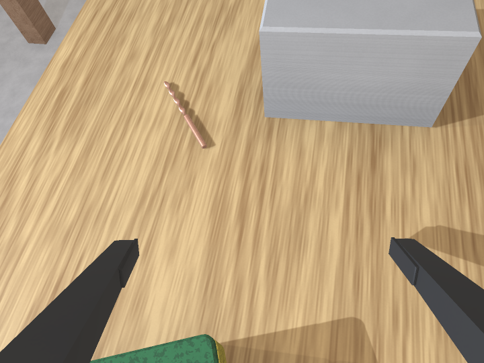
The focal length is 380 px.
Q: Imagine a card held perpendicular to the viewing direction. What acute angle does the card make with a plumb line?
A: 60°
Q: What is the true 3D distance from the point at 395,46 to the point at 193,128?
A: 111 millimetres
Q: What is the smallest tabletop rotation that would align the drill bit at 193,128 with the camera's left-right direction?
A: 62°
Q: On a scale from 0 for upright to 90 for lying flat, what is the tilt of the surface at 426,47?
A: 0°
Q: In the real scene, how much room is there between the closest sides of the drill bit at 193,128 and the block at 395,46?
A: 37 millimetres
